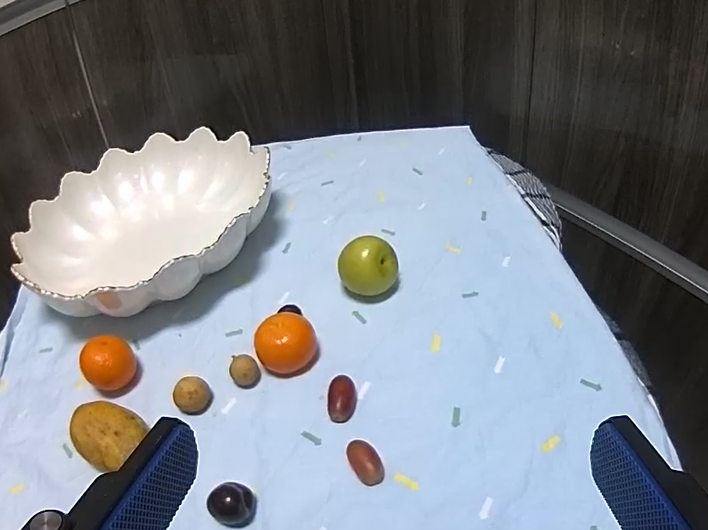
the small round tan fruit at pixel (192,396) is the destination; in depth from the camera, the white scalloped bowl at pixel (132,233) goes closer
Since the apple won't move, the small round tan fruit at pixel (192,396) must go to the right in the image to meet it.
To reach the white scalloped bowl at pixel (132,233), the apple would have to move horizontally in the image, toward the left.
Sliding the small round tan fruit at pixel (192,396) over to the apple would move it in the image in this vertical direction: up.
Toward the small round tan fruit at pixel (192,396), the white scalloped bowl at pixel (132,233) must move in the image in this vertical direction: down.
